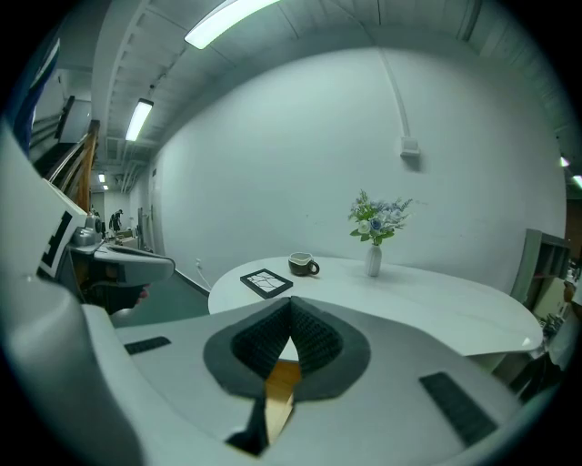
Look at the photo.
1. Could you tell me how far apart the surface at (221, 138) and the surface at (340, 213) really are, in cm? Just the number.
115.5
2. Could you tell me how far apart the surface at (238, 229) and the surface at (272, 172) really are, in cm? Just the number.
48.2
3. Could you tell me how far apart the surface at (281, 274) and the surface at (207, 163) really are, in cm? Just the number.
122.6
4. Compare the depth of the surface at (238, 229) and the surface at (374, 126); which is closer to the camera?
surface at (374, 126)
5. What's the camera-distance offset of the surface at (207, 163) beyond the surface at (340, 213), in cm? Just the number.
40.8
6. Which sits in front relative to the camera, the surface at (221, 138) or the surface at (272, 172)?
surface at (272, 172)
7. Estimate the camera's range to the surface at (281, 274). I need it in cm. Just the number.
52.1
